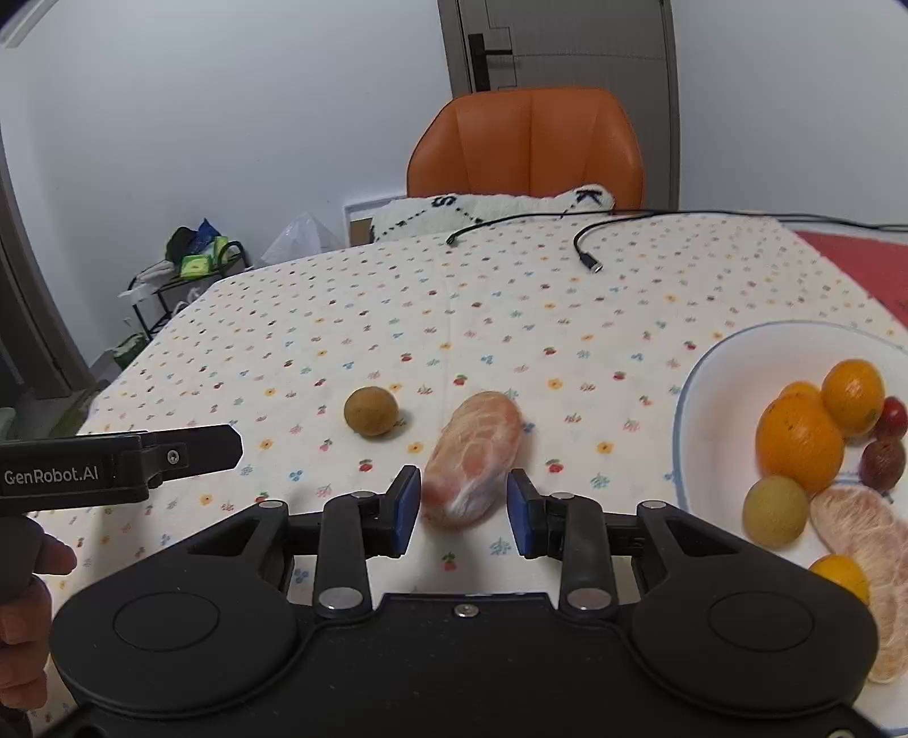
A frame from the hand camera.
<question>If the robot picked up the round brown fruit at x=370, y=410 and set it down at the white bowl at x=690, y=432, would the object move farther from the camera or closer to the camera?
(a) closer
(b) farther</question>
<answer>(a)</answer>
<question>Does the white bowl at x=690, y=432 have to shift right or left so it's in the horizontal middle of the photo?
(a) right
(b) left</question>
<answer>(b)</answer>
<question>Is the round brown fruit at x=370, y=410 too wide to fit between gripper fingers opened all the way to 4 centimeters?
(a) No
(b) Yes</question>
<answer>(a)</answer>
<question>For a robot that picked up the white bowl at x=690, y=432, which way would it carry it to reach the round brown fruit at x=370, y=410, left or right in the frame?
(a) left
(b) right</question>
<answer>(a)</answer>
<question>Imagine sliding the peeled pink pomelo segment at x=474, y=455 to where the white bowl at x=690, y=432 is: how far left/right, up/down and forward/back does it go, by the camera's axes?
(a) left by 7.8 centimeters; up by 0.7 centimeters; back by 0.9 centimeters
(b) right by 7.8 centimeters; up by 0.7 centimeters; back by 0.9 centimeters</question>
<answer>(b)</answer>
